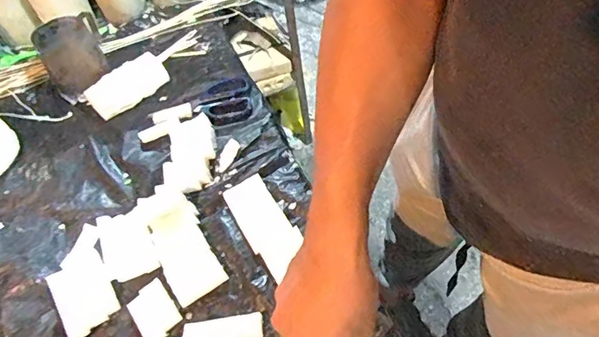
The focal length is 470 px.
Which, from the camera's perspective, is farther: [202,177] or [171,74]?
[171,74]

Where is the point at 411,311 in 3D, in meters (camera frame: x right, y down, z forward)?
(0.309, 0.389, 1.299)

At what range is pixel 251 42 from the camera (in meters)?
1.338

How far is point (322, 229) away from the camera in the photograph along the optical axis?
1.203 feet

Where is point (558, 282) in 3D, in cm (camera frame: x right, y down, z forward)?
(23.9, 10.4, 42.5)

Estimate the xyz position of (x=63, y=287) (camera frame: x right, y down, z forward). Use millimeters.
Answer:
(-293, 146, 620)

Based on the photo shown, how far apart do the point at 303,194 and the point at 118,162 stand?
0.299 m

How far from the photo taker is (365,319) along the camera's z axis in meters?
0.384

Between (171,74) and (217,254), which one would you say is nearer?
(217,254)

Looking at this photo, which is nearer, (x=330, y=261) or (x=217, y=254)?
(x=330, y=261)

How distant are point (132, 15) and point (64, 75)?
8.94 inches

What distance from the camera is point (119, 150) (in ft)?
2.457

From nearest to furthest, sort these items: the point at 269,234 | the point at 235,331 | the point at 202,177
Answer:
1. the point at 235,331
2. the point at 269,234
3. the point at 202,177

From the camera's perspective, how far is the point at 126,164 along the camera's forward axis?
73.6cm

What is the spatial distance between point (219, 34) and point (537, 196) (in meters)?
0.700

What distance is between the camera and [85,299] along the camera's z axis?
61.6 centimetres

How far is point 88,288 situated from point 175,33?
49.2 centimetres

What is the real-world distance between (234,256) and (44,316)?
0.781 ft

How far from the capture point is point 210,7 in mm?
916

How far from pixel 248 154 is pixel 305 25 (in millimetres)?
1406

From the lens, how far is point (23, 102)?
33.25 inches

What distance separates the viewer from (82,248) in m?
0.656

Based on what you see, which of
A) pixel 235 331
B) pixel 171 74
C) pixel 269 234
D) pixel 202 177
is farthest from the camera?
pixel 171 74
